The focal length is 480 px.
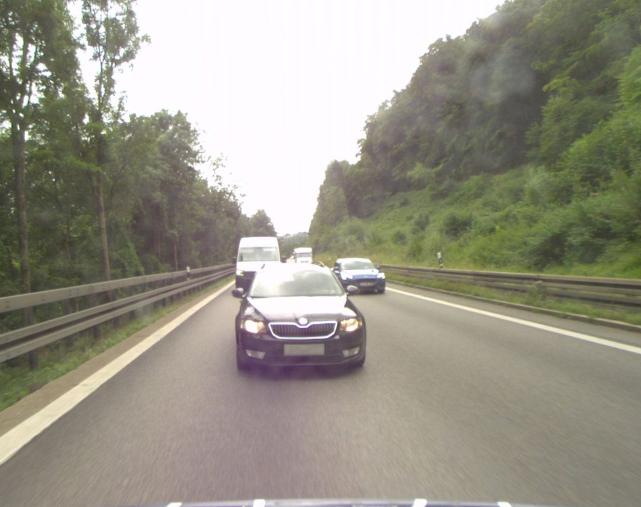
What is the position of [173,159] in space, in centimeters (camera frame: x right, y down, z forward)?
(-1104, -681, 3359)

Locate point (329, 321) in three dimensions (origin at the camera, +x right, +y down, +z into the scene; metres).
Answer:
(0.04, 1.07, 7.55)

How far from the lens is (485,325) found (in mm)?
10950

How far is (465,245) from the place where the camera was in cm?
3061

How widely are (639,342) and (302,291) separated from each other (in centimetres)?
582

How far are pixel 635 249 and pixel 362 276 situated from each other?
30.2ft

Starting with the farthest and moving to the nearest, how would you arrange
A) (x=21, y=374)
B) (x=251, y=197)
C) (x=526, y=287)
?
(x=251, y=197)
(x=526, y=287)
(x=21, y=374)

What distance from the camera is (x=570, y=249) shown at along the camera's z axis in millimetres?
19513

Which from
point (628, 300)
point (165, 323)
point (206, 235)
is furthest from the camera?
point (206, 235)

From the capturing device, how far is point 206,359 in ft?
25.4

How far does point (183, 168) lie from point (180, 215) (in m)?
4.18

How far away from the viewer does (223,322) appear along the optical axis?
12.4 meters

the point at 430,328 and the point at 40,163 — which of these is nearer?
the point at 430,328

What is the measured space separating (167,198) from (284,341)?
28.3 m

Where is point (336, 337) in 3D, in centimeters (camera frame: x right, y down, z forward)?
(16, 128, 730)

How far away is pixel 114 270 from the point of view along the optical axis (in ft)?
74.8

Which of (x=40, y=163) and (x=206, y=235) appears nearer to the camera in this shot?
(x=40, y=163)

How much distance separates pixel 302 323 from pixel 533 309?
7.87 metres

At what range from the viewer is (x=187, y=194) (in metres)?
36.7

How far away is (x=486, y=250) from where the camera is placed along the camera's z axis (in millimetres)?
26101

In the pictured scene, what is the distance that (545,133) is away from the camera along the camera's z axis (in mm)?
82647

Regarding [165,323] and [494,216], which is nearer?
[165,323]

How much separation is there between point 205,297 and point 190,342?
11.1 m
